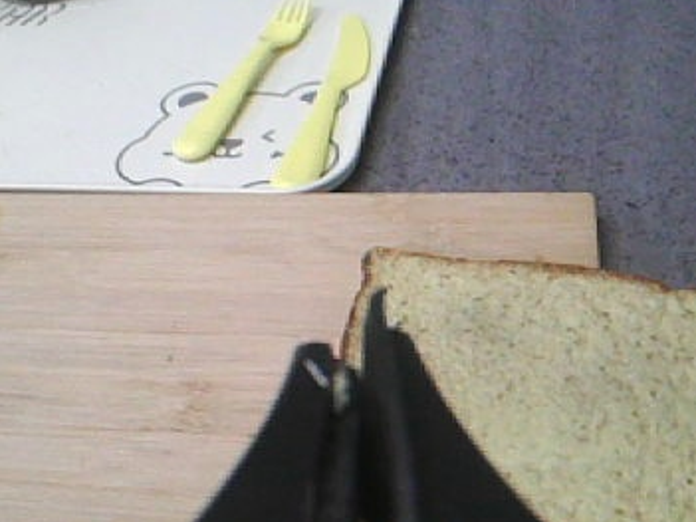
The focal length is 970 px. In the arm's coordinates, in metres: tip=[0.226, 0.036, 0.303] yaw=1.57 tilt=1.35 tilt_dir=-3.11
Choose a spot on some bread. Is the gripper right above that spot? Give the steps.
Bread: pixel (619, 395)
Where the gripper would land: below the picture
Error right in the picture ≈ 0.062 m
Error up in the picture ≈ 0.135 m
Picture right, in the arm's axes = (cos(yaw), sin(yaw)) = (cos(1.57), sin(1.57)) = (0.001, 1.000)
Picture up, in the arm's axes = (-sin(yaw), cos(yaw)) = (-1.000, 0.001)
Move = error right × picture right + error up × picture up = 0.062 × (0.001, 1.000) + 0.135 × (-1.000, 0.001) = (-0.135, 0.062) m
Target = tip + move = (0.226, 0.036) + (-0.135, 0.062) = (0.091, 0.098) m
Distance to move = √((-0.135)² + 0.062²) = 0.149 m
Lined up (within 0.02 m)? 0.149 ≥ 0.02, so no
